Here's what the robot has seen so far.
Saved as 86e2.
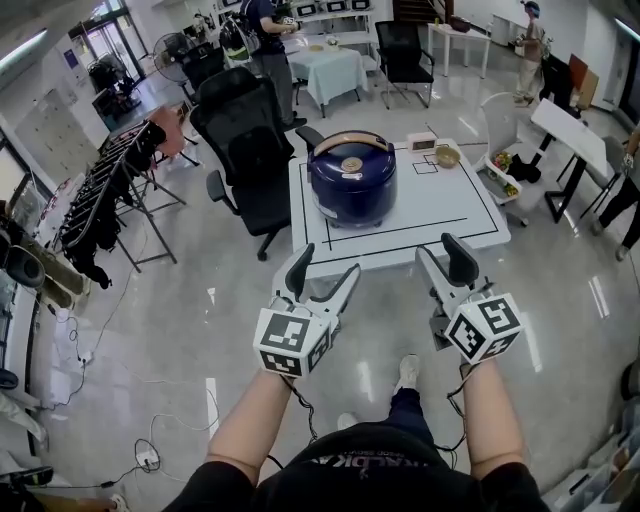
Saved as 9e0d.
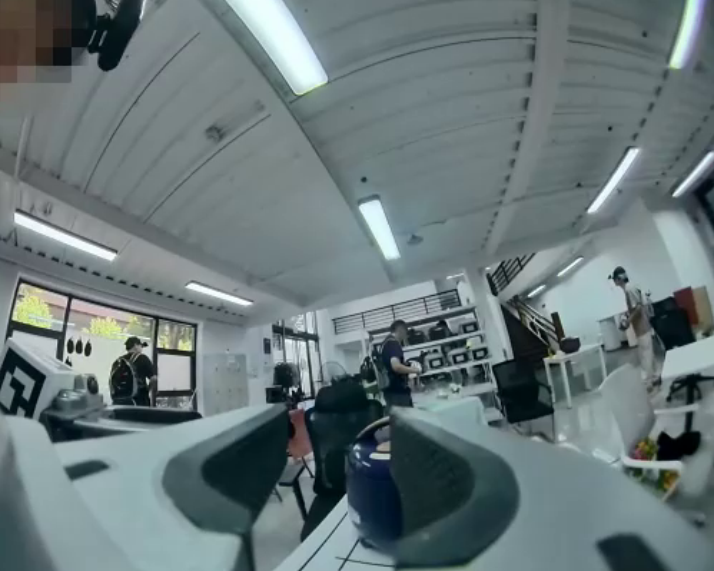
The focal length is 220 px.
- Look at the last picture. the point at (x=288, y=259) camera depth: 304 centimeters
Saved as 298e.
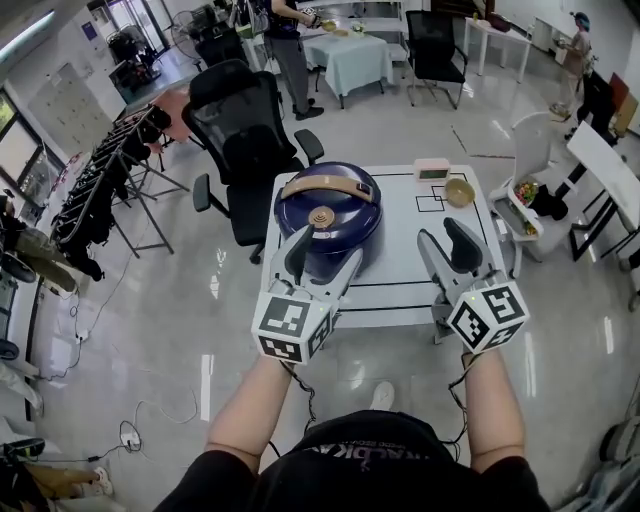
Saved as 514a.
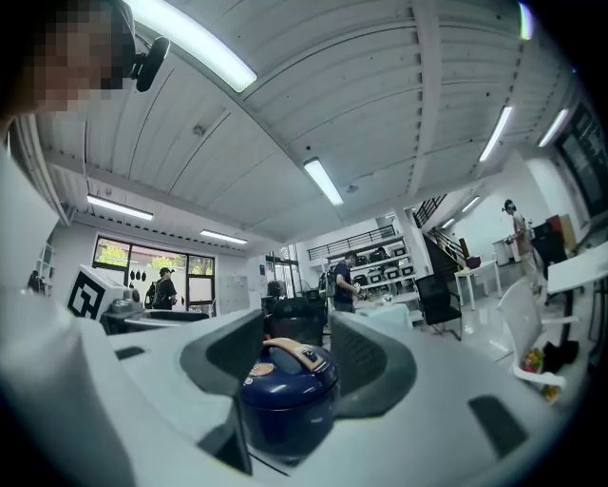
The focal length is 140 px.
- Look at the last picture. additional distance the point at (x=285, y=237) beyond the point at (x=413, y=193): 180 centimeters
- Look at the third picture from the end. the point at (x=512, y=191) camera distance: 227 centimeters
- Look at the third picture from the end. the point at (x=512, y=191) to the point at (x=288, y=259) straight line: 308 centimeters
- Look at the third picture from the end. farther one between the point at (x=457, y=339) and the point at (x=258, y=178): the point at (x=457, y=339)
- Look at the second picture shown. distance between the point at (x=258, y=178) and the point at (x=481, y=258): 376 centimeters
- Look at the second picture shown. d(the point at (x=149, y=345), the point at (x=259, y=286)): 251 centimeters
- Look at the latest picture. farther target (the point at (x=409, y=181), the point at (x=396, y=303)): the point at (x=409, y=181)
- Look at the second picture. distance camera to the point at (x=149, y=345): 290 centimeters
